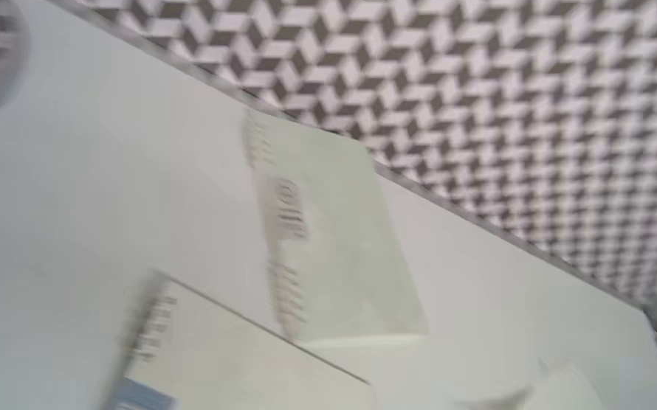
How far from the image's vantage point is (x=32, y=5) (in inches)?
16.62

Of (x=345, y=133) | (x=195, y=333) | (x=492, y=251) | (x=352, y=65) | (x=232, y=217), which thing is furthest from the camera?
(x=492, y=251)

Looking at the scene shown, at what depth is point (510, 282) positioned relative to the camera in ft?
2.068

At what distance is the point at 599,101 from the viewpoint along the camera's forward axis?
554 mm

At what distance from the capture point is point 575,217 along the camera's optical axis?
69.6cm

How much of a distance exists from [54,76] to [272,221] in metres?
0.220

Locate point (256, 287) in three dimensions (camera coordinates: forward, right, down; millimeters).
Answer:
(402, -59, 63)

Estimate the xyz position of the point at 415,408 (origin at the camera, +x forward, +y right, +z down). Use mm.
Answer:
(435, 72, 162)

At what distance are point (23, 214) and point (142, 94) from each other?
0.165 meters

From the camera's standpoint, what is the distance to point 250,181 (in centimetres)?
46.5

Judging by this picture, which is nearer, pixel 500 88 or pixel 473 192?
pixel 500 88

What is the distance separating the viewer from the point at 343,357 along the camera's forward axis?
416 millimetres

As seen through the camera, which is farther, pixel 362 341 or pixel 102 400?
pixel 362 341

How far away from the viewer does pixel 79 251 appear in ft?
1.094

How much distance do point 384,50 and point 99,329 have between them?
0.353m

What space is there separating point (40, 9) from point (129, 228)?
223mm

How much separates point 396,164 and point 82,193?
1.216ft

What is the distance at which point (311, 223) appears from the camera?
47.0 centimetres

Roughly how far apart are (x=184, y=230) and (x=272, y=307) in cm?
9.1

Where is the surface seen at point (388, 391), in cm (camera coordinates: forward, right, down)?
(42.8, 4.9, 14.6)

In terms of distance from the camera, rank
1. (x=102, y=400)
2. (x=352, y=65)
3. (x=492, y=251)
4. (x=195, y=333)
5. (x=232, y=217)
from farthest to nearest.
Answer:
(x=492, y=251), (x=352, y=65), (x=232, y=217), (x=195, y=333), (x=102, y=400)

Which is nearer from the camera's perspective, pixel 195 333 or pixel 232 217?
pixel 195 333

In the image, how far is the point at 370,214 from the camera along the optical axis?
0.526m
